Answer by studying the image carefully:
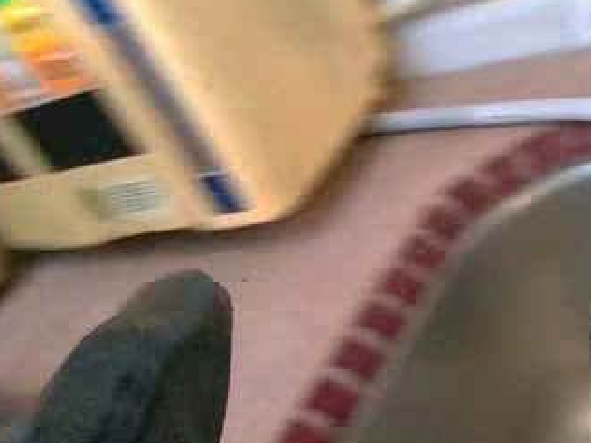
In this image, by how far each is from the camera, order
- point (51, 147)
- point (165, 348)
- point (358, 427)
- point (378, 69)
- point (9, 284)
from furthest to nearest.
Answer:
point (9, 284)
point (378, 69)
point (51, 147)
point (358, 427)
point (165, 348)

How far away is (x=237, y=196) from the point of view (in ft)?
1.039

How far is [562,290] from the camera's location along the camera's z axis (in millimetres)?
311

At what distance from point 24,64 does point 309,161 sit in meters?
0.125

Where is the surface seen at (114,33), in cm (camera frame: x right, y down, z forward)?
(-6.8, -7.0, 29.0)

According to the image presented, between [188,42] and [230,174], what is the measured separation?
5.5cm

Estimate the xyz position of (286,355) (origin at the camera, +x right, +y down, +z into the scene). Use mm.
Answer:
(-4, 52, 279)

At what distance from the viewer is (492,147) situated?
0.336 metres

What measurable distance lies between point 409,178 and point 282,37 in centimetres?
8.7

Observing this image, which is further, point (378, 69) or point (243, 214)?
point (378, 69)

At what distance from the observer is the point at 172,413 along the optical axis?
0.073m

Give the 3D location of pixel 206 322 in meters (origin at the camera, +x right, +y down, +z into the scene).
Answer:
(-0.011, 0.013, 0.091)

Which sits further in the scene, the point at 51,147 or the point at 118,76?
the point at 51,147

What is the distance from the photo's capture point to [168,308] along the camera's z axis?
90mm

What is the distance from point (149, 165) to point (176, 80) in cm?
5.0

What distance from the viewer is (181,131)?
307 mm

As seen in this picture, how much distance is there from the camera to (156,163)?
1.068 feet

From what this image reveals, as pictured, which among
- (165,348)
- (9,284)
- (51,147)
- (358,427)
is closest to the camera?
(165,348)

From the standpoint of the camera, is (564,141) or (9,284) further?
(9,284)

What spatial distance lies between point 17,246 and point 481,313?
0.911 feet

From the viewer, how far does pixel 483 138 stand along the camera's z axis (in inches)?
13.55

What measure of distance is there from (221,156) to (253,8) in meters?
0.063

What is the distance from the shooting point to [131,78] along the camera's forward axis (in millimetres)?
300
